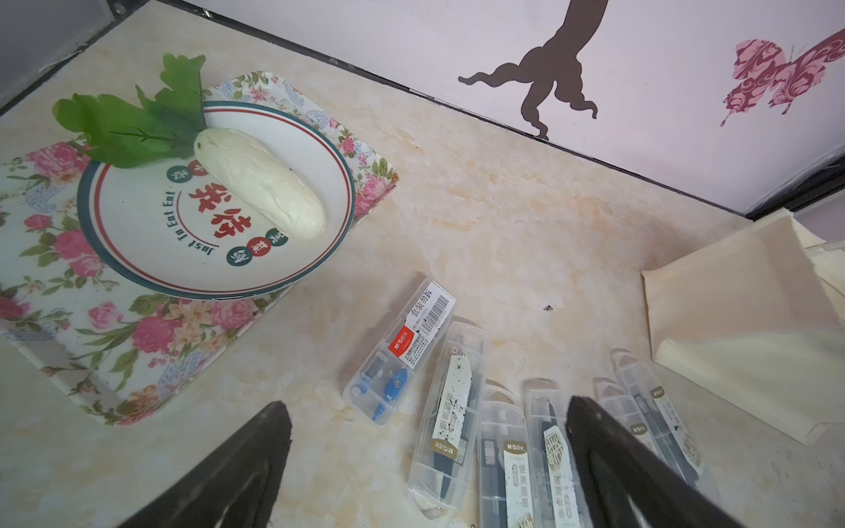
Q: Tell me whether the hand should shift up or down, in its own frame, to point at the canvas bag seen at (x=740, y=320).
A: Move the gripper down.
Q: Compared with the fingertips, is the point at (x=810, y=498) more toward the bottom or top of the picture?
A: The point at (x=810, y=498) is nearer the bottom of the picture than the fingertips.
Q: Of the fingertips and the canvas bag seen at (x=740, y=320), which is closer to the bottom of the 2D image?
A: The fingertips are closer to the bottom edge than the canvas bag seen at (x=740, y=320).
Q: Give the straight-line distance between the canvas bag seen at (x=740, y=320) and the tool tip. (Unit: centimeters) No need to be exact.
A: About 38 cm straight-line.
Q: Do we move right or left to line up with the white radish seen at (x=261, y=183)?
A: Left, judging by the image.
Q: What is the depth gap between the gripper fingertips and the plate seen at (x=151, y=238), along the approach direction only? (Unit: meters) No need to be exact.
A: Around 0.15 m forward.
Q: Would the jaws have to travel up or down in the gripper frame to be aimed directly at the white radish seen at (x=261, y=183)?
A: Go up.
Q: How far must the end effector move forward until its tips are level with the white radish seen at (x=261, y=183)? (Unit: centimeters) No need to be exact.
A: 17 cm.
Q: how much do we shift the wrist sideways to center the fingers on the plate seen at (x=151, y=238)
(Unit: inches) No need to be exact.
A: My estimate is 8 in to the left.
